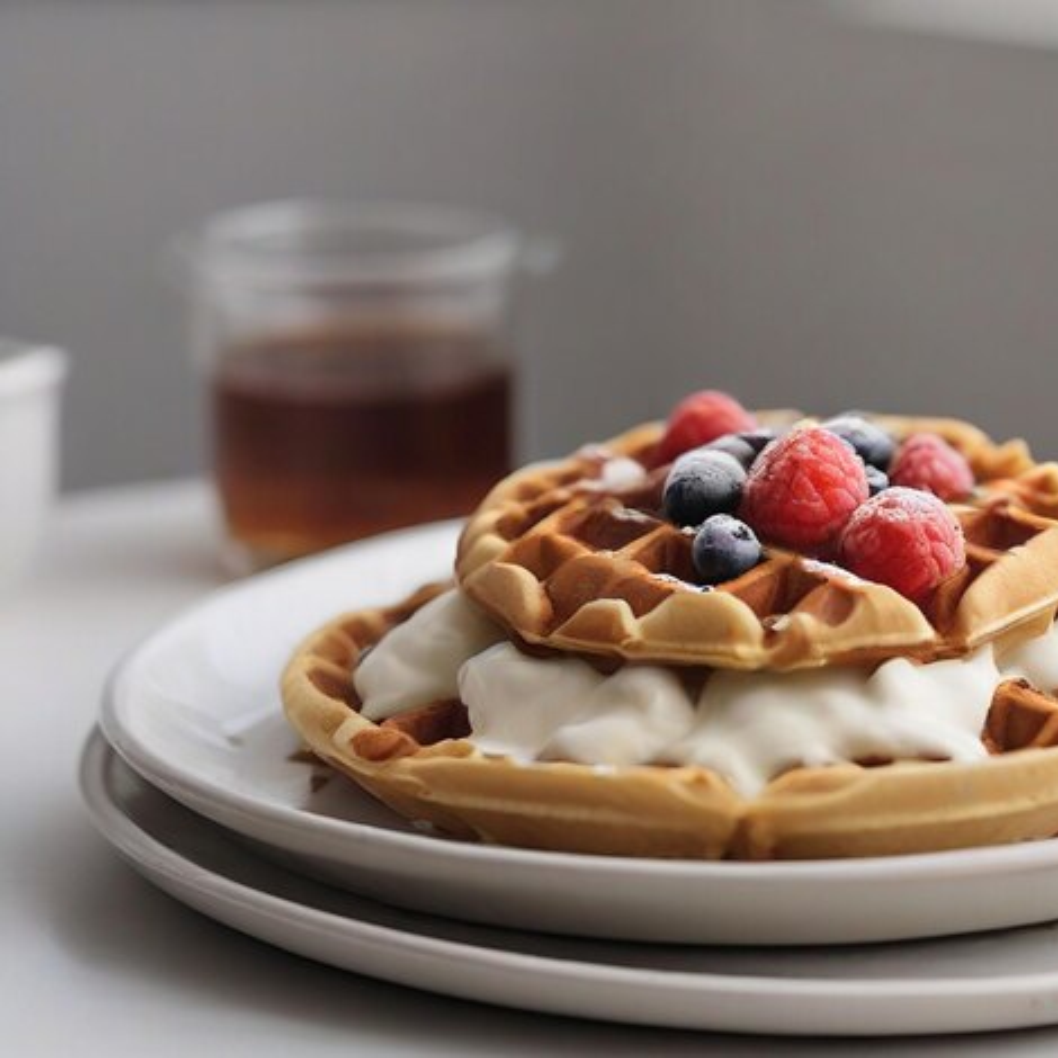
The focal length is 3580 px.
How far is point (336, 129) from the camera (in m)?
1.246
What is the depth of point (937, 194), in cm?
108.8
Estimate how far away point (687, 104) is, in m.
1.222
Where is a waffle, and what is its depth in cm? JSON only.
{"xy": [802, 807], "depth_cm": 58.6}
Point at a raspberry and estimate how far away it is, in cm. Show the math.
Position in the image: (804, 489)
Opposite edges: (755, 527), (852, 449)
Apparent size = sqrt((852 - 755)^2 + (527 - 449)^2) = 124 px
True size ≈ 2.3 cm
Distance from the camera = focal length * true size / apparent size = 3580 * 2.3 / 124 = 66.4 cm
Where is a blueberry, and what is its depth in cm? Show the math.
Position in the image: (703, 487)
Opposite edges: (665, 509), (739, 462)
Apparent size = sqrt((739 - 665)^2 + (509 - 462)^2) = 88 px
True size ≈ 1.6 cm
Distance from the camera = focal length * true size / apparent size = 3580 * 1.6 / 88 = 65.1 cm
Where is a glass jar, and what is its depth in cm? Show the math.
Position in the image: (352, 365)
Opposite edges: (298, 554), (397, 203)
Apparent size = sqrt((397 - 298)^2 + (554 - 203)^2) = 365 px
True size ≈ 9.3 cm
Distance from the camera = focal length * true size / apparent size = 3580 * 9.3 / 365 = 91.2 cm
